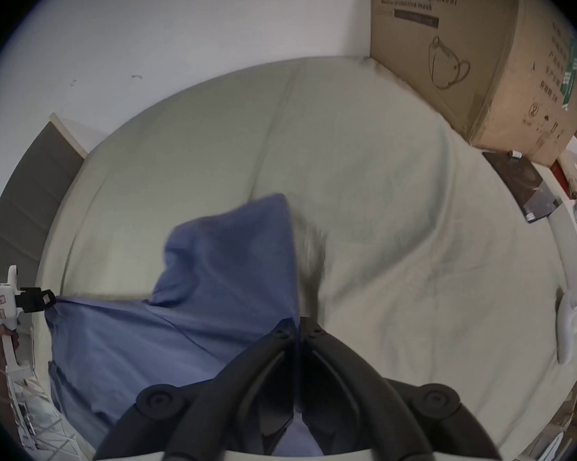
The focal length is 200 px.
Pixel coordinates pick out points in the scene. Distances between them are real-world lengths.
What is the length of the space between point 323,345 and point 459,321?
6.05 inches

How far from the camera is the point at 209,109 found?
1.116ft

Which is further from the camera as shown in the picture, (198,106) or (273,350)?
(198,106)

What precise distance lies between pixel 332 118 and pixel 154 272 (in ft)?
1.023

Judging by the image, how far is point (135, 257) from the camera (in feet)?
0.642

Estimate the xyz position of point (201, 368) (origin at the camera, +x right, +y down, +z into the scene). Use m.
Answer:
(-0.080, 0.122, 0.135)

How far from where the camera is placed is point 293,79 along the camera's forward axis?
1.181 feet

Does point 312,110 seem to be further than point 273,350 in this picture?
Yes

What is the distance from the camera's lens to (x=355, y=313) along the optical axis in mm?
142

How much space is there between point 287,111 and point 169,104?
16.38 inches

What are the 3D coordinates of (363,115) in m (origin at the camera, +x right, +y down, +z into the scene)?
(0.116, -0.184, 0.261)

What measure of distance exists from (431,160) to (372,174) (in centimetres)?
9.8

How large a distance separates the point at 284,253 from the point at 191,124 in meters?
0.332

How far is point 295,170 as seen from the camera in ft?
0.712

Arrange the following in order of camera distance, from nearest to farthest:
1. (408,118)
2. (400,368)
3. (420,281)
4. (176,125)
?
(400,368)
(420,281)
(408,118)
(176,125)

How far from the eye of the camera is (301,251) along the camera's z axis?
0.565ft

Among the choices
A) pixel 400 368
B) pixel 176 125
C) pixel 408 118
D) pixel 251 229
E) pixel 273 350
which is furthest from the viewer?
pixel 176 125

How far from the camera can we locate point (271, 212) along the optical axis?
0.191 m

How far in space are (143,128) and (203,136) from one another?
0.957ft

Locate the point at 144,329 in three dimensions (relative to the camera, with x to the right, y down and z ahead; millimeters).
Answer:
(-158, 104, 158)

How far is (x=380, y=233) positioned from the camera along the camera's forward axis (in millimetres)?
170

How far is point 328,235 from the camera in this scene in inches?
6.92

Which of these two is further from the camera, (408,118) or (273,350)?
(408,118)
